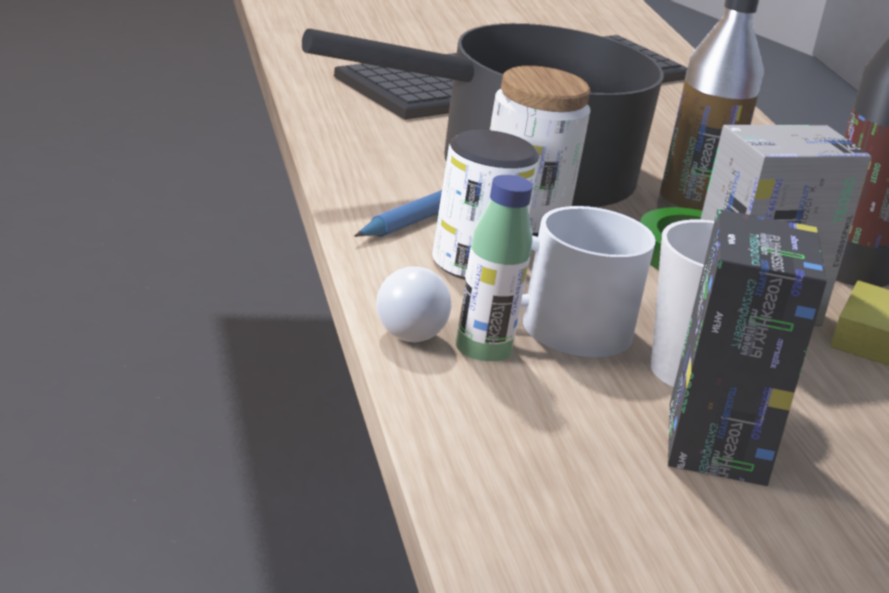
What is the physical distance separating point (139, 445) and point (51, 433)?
121 mm

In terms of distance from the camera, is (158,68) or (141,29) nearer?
(158,68)

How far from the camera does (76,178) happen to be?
2833 mm

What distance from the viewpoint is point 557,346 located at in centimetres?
117.3

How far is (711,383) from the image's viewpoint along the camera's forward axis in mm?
1014

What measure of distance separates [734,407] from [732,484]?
0.058 meters

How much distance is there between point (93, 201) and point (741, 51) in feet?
5.446

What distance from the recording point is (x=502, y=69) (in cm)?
155.0

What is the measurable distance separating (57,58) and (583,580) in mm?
2729

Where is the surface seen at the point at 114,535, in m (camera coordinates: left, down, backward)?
(0.414, 0.299, -1.905)

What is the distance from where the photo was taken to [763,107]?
3786mm

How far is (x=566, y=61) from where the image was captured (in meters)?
1.557

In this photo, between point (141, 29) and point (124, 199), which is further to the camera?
point (141, 29)

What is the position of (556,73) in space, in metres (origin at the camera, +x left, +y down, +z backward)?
(-0.098, -0.196, -1.335)

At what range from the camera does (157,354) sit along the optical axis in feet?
7.578

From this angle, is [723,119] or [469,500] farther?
[723,119]

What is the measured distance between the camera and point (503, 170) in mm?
1210
